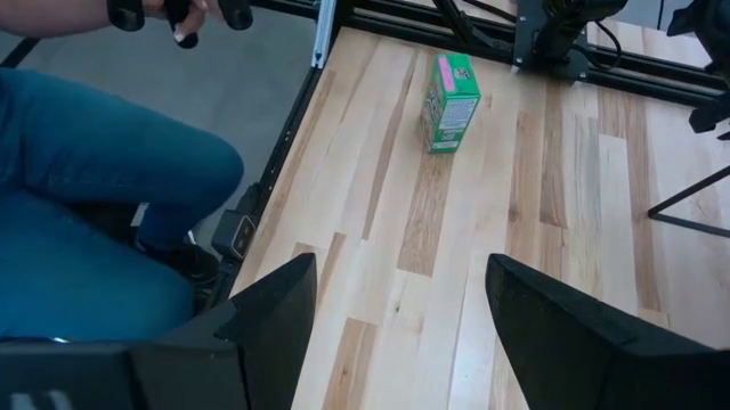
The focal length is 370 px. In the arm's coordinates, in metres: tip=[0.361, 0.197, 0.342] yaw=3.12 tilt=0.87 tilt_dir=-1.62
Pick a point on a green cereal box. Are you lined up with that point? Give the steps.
Green cereal box: at (452, 92)
Spot straight below the gripper: (369, 378)
Error right in the image ≈ 0.094 m
Error up in the image ≈ 0.301 m
Image right, in the arm's axes = (cos(yaw), sin(yaw)) = (cos(3.12), sin(3.12)) = (-1.000, 0.022)
Image up, in the arm's axes = (-sin(yaw), cos(yaw)) = (-0.022, -1.000)
Move = error right × image right + error up × image up = 0.094 × (-1.000, 0.022) + 0.301 × (-0.022, -1.000) = (-0.101, -0.299) m
Goal = tip + move = (0.361, 0.197) + (-0.101, -0.299) = (0.260, -0.102) m
Distance to move = √((-0.101)² + (-0.299)²) = 0.316 m
Lined up (within 0.02 m)? 0.316 ≥ 0.02, so no
